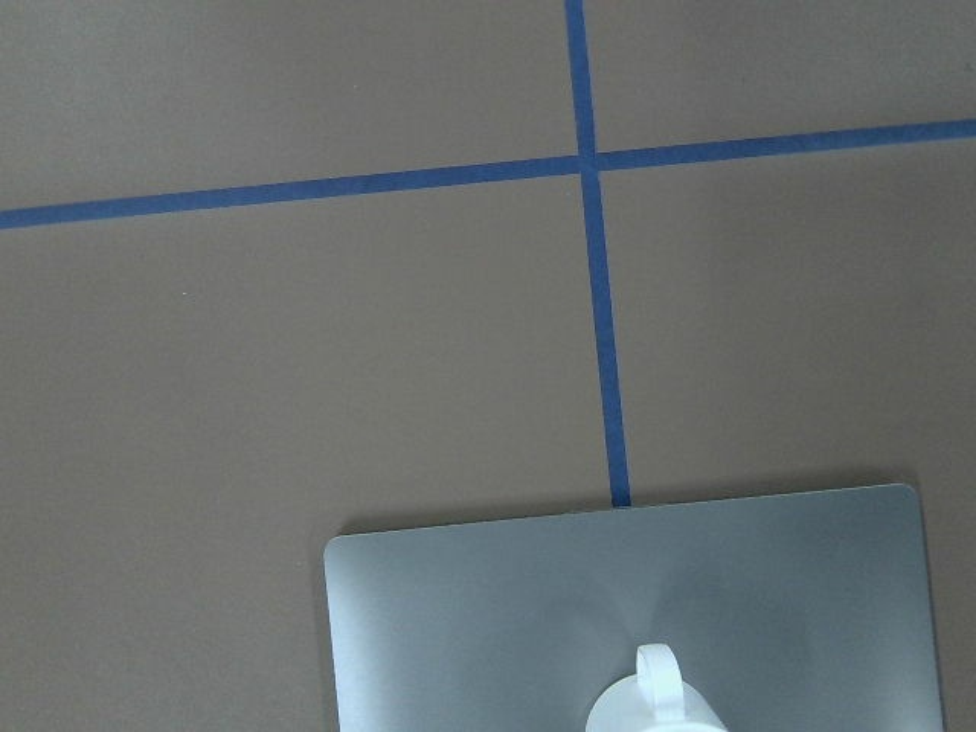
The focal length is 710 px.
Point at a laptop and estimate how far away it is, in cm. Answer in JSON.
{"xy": [504, 626], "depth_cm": 35.5}
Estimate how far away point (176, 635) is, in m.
0.369
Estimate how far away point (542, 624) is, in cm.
35.5
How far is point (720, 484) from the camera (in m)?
0.362
